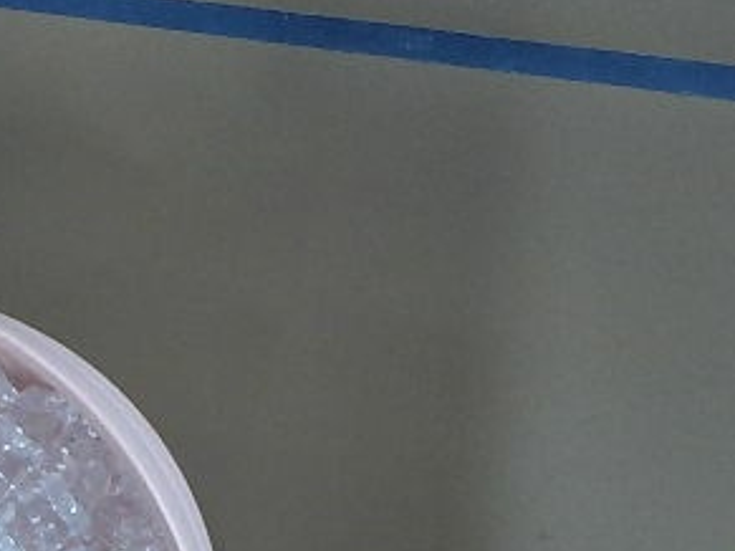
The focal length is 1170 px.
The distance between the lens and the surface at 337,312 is 358 mm.
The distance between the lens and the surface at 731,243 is 341 mm.
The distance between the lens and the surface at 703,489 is 348 mm.
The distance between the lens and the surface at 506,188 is 349 mm.
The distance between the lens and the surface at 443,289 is 354 mm.
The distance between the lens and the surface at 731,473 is 347 mm.
